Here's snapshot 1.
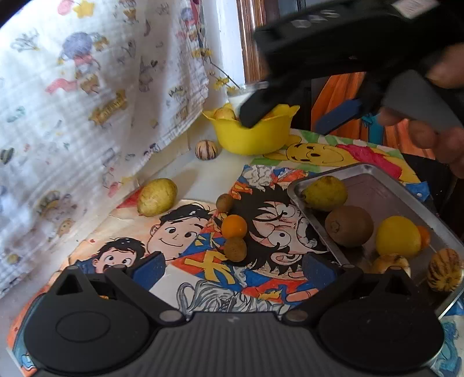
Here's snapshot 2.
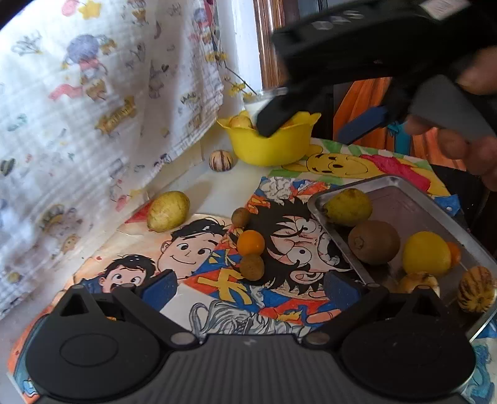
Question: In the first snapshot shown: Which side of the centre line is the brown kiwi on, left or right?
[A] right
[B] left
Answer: [A] right

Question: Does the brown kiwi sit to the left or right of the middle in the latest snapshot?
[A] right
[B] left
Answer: [A] right

